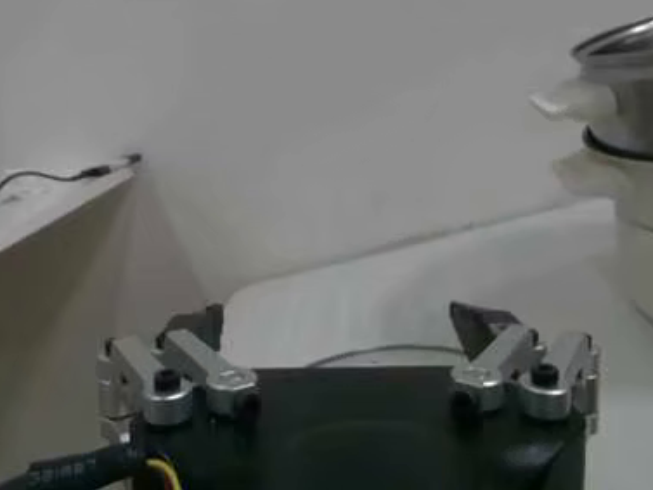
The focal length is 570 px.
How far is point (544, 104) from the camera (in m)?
0.428
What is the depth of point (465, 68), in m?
0.716
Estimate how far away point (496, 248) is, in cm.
67.5
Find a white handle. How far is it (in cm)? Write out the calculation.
Pixel: (582, 101)
Edge pixels: (530, 101), (615, 101)
Apparent size = 615 - 530 = 85 px
Real size: about 6.3 cm
Distance = focal length * real size / apparent size = 570 * 6.3 / 85 = 42.2 cm
